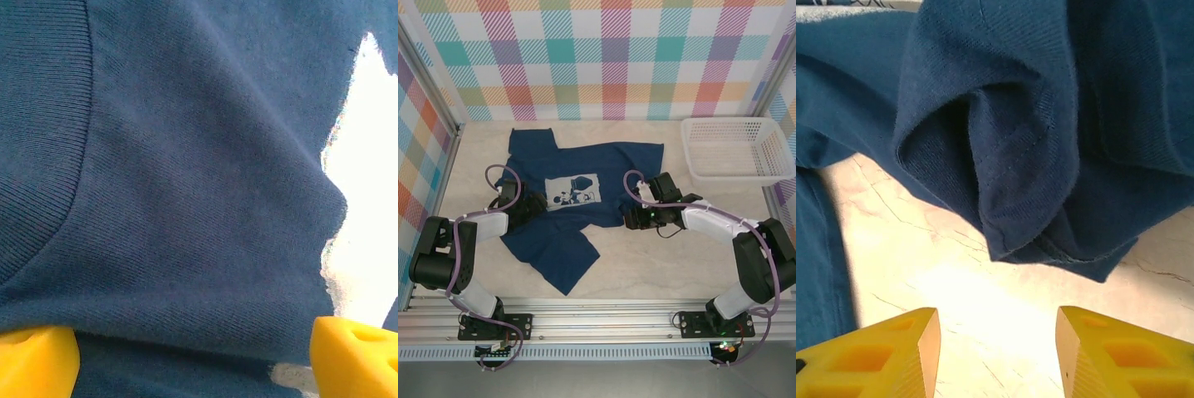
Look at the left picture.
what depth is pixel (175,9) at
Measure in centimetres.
10.4
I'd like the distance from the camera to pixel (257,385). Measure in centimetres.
11.0
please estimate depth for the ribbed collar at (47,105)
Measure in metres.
0.088
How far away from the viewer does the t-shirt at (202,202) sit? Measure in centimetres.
10.7
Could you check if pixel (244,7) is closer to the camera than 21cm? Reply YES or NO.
YES
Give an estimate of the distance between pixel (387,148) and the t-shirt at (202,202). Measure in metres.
0.088
